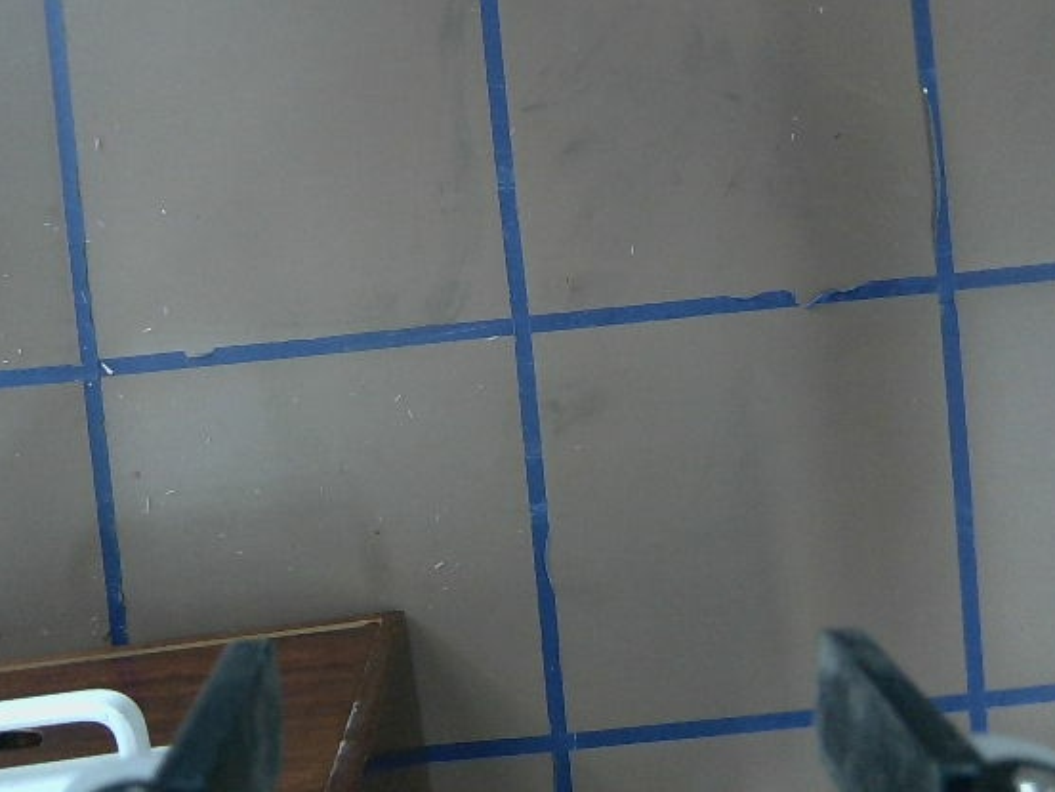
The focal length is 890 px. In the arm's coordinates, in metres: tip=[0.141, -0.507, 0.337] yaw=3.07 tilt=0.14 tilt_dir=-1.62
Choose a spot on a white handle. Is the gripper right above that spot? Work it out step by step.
White handle: at (103, 707)
Going straight down, the gripper lands at: (505, 460)
Gap right in the picture ≈ -0.161 m
Gap up in the picture ≈ -0.076 m
Picture right, in the arm's axes = (cos(yaw), sin(yaw)) = (cos(3.07), sin(3.07)) = (-0.997, 0.072)
Picture up, in the arm's axes = (-sin(yaw), cos(yaw)) = (-0.072, -0.997)
Move = gap right · picture right + gap up · picture up = -0.161 · (-0.997, 0.072) + (-0.076) · (-0.072, -0.997) = (0.166, 0.064) m
Goal = tip + move = (0.141, -0.507) + (0.166, 0.064) = (0.307, -0.443) m
Distance to move = √(0.166² + 0.064²) = 0.178 m
Lined up (within 0.02 m)? 0.178 ≥ 0.02, so no
